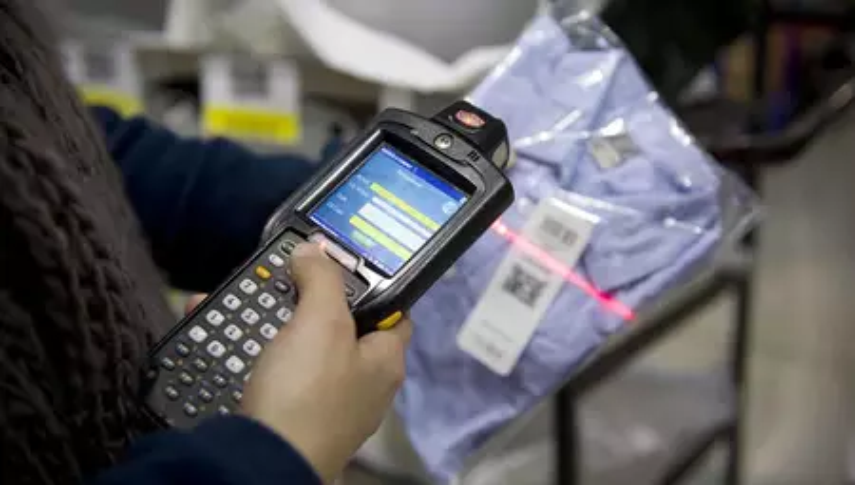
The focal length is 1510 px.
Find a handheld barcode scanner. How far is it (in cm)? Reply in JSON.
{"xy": [361, 231], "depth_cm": 60.5}
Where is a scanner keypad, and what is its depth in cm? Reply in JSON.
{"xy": [227, 339], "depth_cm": 57.1}
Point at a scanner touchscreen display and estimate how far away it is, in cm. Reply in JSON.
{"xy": [388, 208], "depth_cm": 61.3}
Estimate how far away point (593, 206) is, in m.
0.700
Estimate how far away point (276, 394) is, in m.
0.508
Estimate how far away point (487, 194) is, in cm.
59.5
